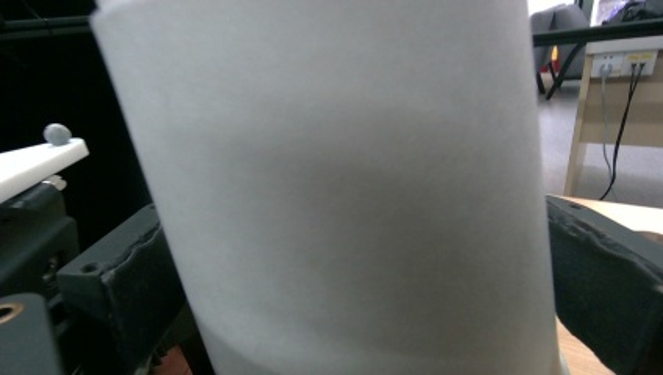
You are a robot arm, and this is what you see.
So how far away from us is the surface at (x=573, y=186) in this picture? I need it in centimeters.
Approx. 152.3 cm
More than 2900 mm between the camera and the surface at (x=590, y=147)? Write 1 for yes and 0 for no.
0
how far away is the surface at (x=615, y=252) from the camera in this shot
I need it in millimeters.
Approx. 64 mm
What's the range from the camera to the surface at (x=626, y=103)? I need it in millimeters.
Approx. 1246 mm
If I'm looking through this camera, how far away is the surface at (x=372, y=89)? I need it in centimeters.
Approx. 4.5 cm
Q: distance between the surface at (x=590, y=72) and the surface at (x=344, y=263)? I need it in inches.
Approx. 64.1 in
